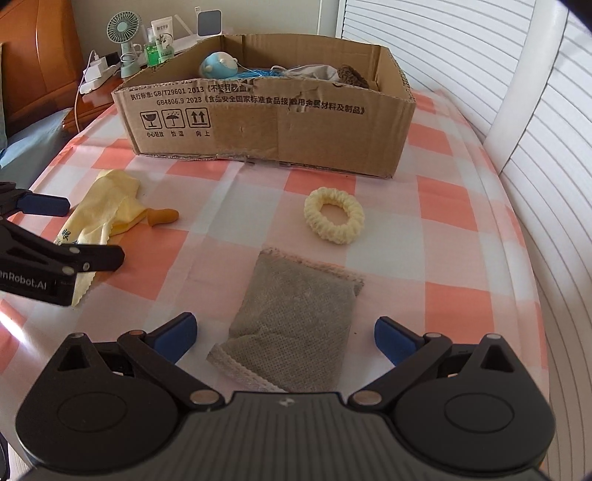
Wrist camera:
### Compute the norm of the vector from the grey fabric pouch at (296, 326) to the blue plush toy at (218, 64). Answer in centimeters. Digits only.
30.6

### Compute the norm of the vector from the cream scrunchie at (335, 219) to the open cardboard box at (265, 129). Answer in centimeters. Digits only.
8.9

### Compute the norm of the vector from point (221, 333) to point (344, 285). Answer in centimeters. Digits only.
7.6

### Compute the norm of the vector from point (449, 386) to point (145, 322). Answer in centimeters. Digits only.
15.7

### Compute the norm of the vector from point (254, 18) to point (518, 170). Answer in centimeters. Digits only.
90.5

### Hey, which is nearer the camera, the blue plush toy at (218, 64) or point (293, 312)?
point (293, 312)

